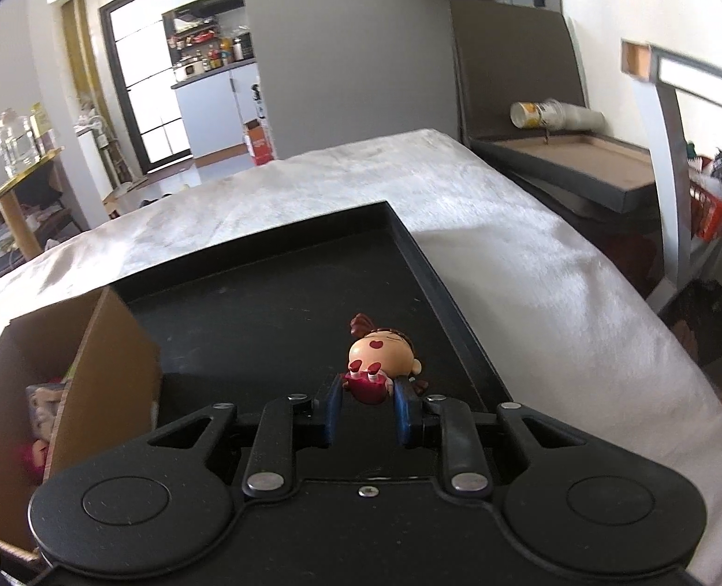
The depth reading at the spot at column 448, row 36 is one hundred twenty-four centimetres.
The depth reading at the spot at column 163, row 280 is thirty-four centimetres.
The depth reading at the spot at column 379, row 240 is thirty-six centimetres.
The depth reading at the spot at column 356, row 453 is nineteen centimetres.
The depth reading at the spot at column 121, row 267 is forty-five centimetres.
